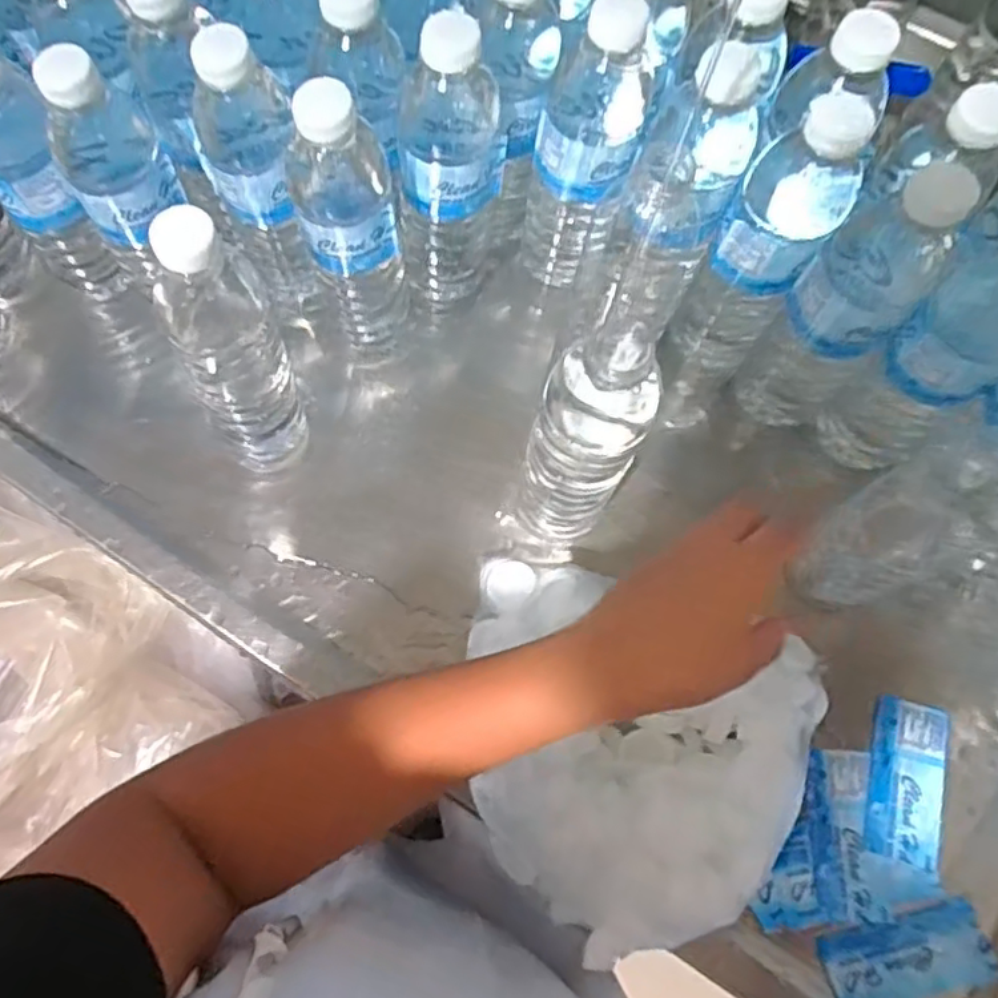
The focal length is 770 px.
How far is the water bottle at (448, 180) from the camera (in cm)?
50.6
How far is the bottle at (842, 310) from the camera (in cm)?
46.4
